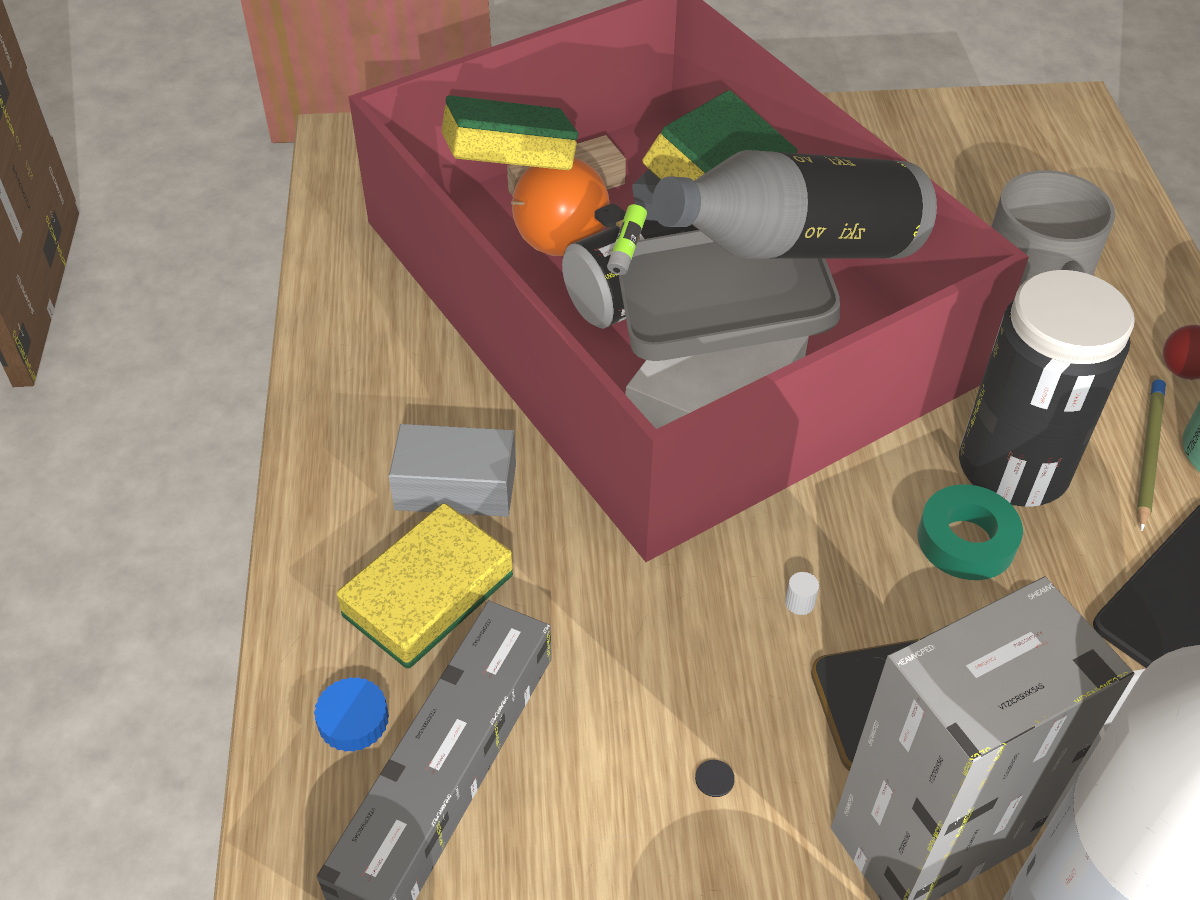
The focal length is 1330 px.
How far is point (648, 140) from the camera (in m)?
1.145
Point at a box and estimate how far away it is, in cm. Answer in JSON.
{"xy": [974, 742], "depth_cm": 57.4}
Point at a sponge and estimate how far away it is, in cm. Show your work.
Pixel: (425, 584)
Endpoints: (367, 635), (482, 531)
Span in the image = √((482 - 367)² + (635 - 531)²) = 155 px
Physical span ≈ 9.7 cm
Distance = focal length × physical span / span in the image = 1330 × 9.7 / 155 = 83.2 cm
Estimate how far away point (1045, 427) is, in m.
0.826
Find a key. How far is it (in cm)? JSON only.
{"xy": [610, 216], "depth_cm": 97.3}
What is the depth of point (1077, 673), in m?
0.597
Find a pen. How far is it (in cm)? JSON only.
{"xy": [1151, 451], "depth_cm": 91.3}
